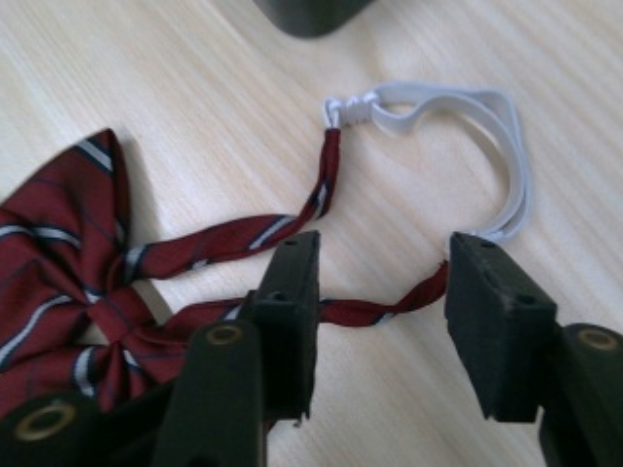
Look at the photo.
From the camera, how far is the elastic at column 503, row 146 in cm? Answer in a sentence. From where the picture was taken, the elastic at column 503, row 146 is about 14.6 cm away.
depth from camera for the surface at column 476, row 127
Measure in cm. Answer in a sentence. In camera coordinates, the surface at column 476, row 127 has a depth of 14.9 cm.
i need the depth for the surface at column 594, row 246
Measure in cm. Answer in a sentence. The z-distance from the camera to the surface at column 594, row 246 is 14.1 cm.
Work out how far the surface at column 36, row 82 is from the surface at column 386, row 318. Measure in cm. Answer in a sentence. Measured in 3D, the distance from the surface at column 36, row 82 to the surface at column 386, row 318 is 16.4 cm.
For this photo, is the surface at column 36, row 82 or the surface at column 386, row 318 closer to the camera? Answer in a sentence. Looking at the surface at column 36, row 82 and the surface at column 386, row 318, what sits nearer the lens is the surface at column 386, row 318.
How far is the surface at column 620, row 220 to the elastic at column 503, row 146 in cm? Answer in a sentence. From the surface at column 620, row 220 to the elastic at column 503, row 146 it is 4.8 cm.
